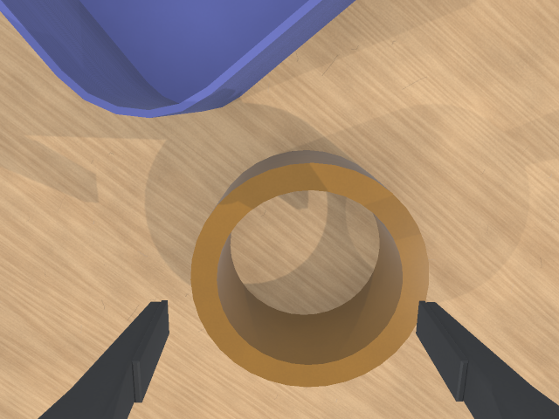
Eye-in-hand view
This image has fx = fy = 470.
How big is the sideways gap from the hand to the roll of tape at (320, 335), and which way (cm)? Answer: My estimate is 1.6 centimetres right.
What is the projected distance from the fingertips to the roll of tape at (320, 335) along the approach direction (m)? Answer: Approximately 0.049 metres.
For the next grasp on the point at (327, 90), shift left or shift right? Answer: Right, I think.
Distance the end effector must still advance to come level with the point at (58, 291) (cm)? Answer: Estimated 7.8 centimetres.
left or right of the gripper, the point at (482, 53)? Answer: Right.
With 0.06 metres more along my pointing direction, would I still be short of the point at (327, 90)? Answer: Yes
